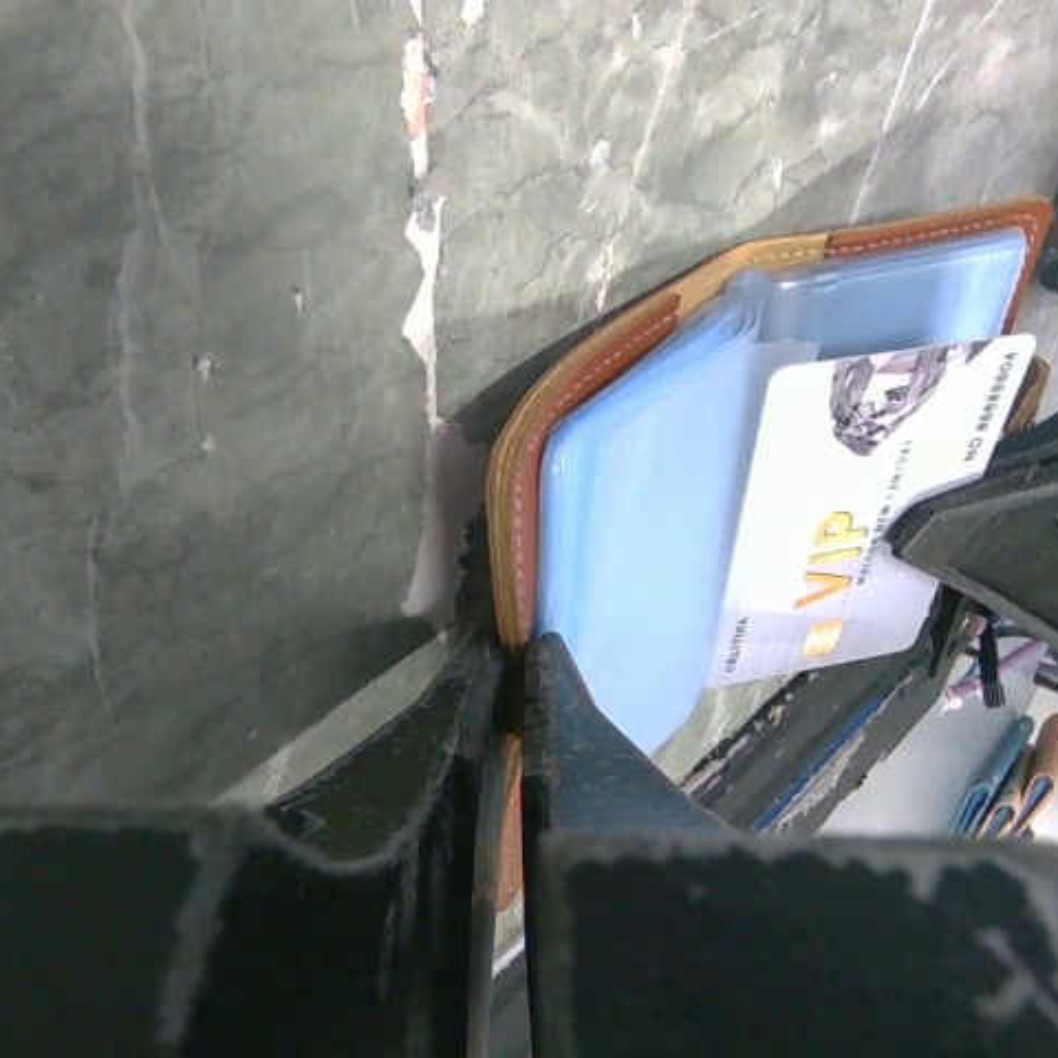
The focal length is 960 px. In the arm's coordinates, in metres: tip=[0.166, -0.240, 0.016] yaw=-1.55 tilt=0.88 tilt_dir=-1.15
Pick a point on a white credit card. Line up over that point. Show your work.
White credit card: pixel (880, 424)
Going straight down, the gripper lands at: (458, 609)
Error right in the image: about 0.079 m
Error up in the image: about 0.016 m
Image right, in the arm's axes = (cos(yaw), sin(yaw)) = (cos(-1.55), sin(-1.55)) = (0.021, -1.000)
Image up, in the arm's axes = (-sin(yaw), cos(yaw)) = (1.000, 0.021)
Move = error right * image right + error up * image up = 0.079 * (0.021, -1.000) + 0.016 * (1.000, 0.021) = (0.018, -0.079) m
Target = tip + move = (0.166, -0.240) + (0.018, -0.079) = (0.184, -0.319) m
Length of the move = sqrt(0.018^2 + (-0.079)^2) = 0.081 m
Lined up already (within 0.02 m)? 0.081 >= 0.02, so no
